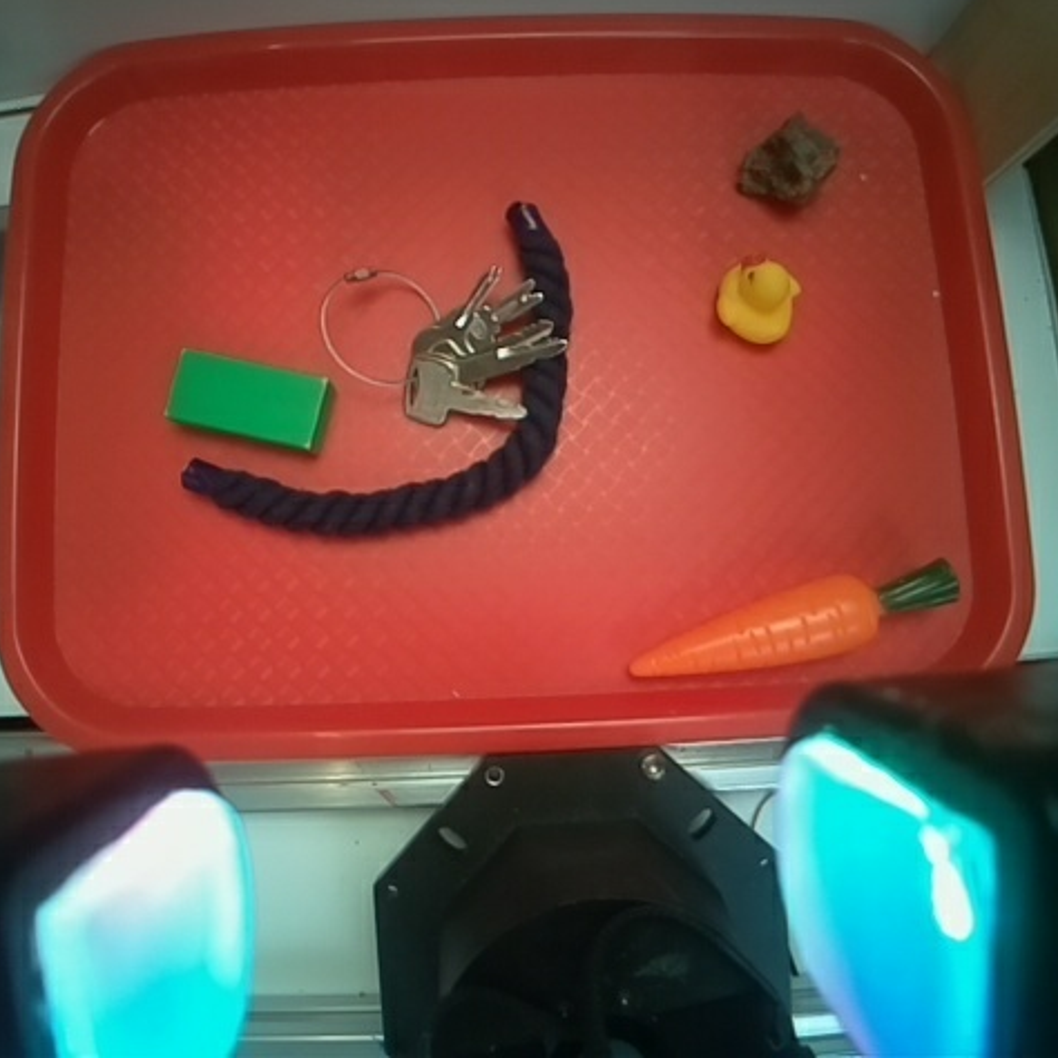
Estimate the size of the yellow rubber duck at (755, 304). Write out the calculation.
Physical span ~ 3.1 cm
Opposite edges: (746, 340), (766, 262)
Apparent span = sqrt((766 - 746)**2 + (340 - 262)**2) = 81 px
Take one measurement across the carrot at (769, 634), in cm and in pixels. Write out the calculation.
Physical span ~ 12.8 cm
Opposite edges: (633, 673), (959, 580)
Apparent span = sqrt((959 - 633)**2 + (673 - 580)**2) = 339 px
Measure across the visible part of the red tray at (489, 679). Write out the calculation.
Physical span ~ 40.7 cm
Opposite edges: (0, 404), (1006, 363)
Apparent span = sqrt((1006 - 0)**2 + (404 - 363)**2) = 1007 px
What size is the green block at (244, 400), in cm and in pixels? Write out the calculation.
Physical span ~ 6.4 cm
Opposite edges: (172, 384), (326, 418)
Apparent span = sqrt((326 - 172)**2 + (418 - 384)**2) = 158 px
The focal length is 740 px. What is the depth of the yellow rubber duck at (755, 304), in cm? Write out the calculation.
Distance from the camera = focal length * physical span / apparent span = 740 * 3.1 / 81 = 28.3 cm
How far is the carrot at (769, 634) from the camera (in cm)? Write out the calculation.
Distance from the camera = focal length * physical span / apparent span = 740 * 12.8 / 339 = 27.9 cm
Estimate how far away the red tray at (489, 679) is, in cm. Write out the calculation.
Distance from the camera = focal length * physical span / apparent span = 740 * 40.7 / 1007 = 29.9 cm
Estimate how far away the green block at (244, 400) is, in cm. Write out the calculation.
Distance from the camera = focal length * physical span / apparent span = 740 * 6.4 / 158 = 30.0 cm
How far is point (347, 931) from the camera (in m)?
0.284
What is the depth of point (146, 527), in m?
0.292
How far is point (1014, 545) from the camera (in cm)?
28.7
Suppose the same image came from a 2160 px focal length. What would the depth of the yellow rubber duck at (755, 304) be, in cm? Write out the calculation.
Distance from the camera = focal length * physical span / apparent span = 2160 * 3.1 / 81 = 82.7 cm
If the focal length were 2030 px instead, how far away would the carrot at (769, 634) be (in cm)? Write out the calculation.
Distance from the camera = focal length * physical span / apparent span = 2030 * 12.8 / 339 = 76.6 cm
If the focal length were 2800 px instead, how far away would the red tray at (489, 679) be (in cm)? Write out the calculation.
Distance from the camera = focal length * physical span / apparent span = 2800 * 40.7 / 1007 = 113.2 cm
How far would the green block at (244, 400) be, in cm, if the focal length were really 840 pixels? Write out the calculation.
Distance from the camera = focal length * physical span / apparent span = 840 * 6.4 / 158 = 34.0 cm
